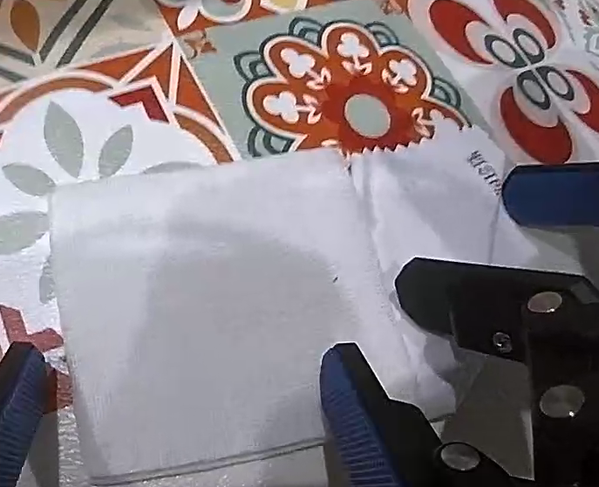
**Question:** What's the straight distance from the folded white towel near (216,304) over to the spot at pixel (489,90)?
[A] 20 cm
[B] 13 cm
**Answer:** B

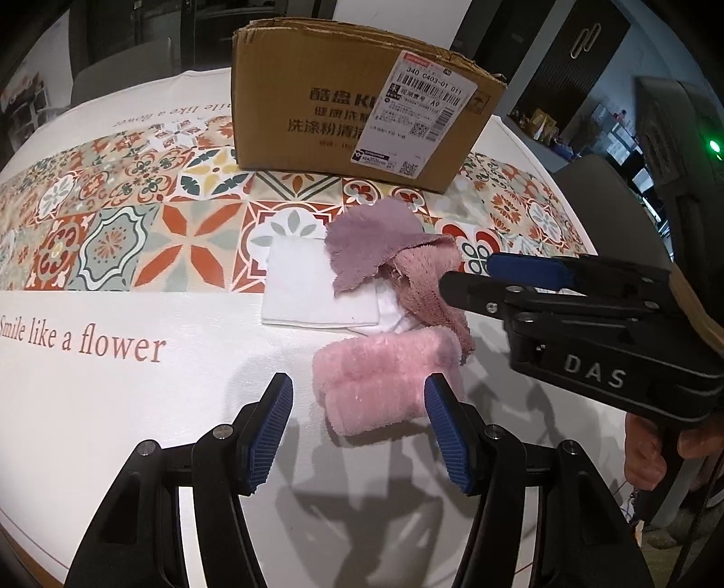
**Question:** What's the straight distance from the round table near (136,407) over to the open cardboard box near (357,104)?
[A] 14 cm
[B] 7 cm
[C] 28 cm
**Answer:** C

